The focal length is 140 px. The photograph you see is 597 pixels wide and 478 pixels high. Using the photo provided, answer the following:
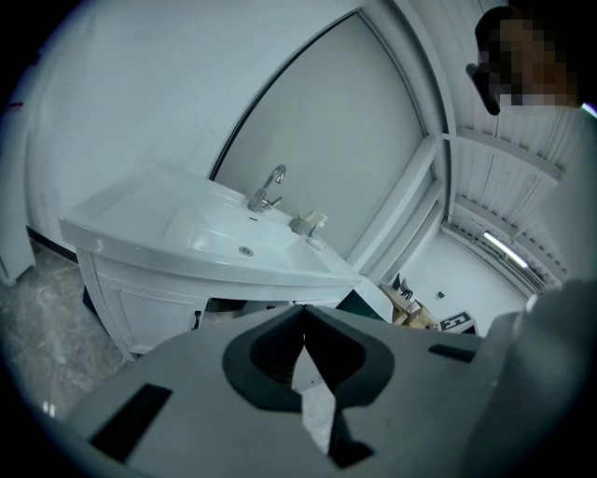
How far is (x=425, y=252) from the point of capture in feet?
10.636

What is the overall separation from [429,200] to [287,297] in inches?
112.24

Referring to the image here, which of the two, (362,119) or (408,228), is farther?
(408,228)

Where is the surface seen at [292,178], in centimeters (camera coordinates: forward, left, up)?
(88.1, 6.4, 38.0)

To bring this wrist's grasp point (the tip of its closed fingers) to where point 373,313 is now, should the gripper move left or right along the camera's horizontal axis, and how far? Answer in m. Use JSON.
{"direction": "right", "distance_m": 0.461}

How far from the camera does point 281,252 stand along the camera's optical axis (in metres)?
0.759

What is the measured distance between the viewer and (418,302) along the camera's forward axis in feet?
6.188

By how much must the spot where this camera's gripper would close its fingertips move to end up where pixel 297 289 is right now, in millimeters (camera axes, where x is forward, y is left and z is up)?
(337, 25, -123)

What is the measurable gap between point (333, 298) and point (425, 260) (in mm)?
4227

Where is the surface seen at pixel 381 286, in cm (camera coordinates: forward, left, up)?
(200.2, -127.4, -79.2)

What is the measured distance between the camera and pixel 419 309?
169.7 cm

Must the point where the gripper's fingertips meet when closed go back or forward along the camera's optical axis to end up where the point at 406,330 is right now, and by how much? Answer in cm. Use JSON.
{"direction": "back", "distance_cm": 5.1}

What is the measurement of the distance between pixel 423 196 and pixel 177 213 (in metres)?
3.046

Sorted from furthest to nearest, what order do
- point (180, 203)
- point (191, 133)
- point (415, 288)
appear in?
point (415, 288) > point (191, 133) > point (180, 203)

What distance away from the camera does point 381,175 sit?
1279 mm

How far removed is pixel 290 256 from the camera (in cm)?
75.2

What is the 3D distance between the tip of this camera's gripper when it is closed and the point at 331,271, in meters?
0.527

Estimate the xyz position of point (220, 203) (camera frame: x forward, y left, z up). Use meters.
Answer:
(0.544, 0.349, 0.144)

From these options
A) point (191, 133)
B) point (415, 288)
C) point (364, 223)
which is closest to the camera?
point (191, 133)

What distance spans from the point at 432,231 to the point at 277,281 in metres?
3.952

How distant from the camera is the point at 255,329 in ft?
0.227

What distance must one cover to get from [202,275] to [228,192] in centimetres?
49.3

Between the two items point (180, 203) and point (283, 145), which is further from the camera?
point (283, 145)

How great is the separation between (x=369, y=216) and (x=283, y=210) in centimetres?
106.2

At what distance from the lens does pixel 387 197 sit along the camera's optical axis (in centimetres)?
150.9

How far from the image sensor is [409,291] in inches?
104.62
